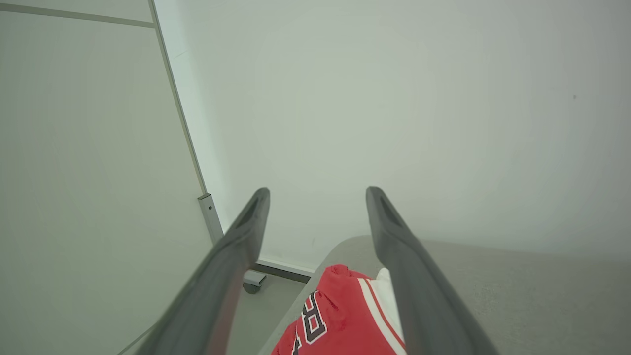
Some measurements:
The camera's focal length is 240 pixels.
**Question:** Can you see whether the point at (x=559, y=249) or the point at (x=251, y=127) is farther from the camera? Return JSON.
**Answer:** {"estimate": "point at (x=251, y=127)"}

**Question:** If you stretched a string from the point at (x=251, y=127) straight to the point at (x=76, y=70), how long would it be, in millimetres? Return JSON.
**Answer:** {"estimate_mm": 420}

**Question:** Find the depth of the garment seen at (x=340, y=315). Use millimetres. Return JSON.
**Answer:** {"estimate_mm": 288}

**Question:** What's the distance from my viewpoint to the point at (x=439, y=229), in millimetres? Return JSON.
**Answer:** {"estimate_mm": 598}

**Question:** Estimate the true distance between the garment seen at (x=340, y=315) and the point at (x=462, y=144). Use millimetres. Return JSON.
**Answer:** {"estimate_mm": 453}

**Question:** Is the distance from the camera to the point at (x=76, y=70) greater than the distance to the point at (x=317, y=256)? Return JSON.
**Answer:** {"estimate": false}

